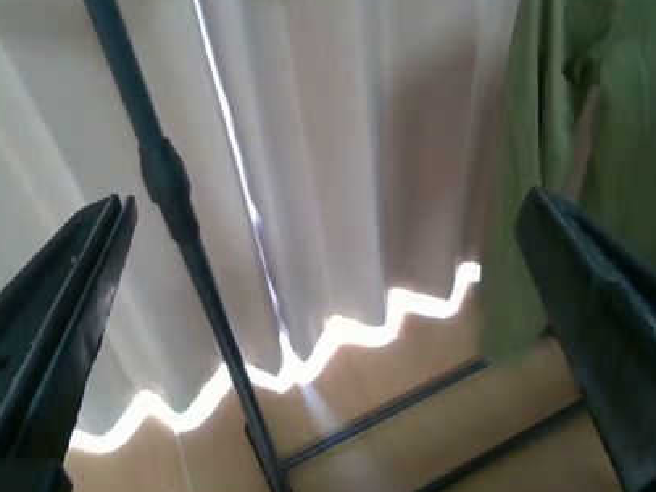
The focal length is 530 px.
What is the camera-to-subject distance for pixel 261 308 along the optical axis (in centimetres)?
87.7

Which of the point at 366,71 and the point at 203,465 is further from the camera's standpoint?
the point at 203,465

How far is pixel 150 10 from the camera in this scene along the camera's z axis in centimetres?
49.0

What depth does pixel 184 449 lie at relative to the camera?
40.46 inches

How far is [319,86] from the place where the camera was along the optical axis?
2.101 feet

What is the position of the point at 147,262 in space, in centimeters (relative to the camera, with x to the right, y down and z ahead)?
(-26.4, 2.3, 74.6)

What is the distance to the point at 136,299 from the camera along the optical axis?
763mm

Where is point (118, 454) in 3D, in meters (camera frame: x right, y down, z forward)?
(-0.421, 0.417, 1.023)

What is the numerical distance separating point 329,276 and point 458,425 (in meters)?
0.406

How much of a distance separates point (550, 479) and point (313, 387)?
0.462 meters

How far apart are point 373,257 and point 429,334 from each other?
1.169 ft

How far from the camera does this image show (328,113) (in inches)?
26.38

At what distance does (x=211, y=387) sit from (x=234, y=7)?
740 millimetres

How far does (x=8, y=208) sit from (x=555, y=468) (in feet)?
3.244

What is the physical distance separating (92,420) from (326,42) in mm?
775

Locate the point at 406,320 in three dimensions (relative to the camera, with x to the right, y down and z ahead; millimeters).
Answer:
(171, 163, 1182)

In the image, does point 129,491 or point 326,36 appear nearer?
point 326,36

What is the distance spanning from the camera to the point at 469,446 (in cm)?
101.7

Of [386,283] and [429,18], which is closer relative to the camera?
[429,18]

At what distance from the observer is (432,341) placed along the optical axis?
1.157 m

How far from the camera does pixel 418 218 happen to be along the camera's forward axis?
90.5 cm
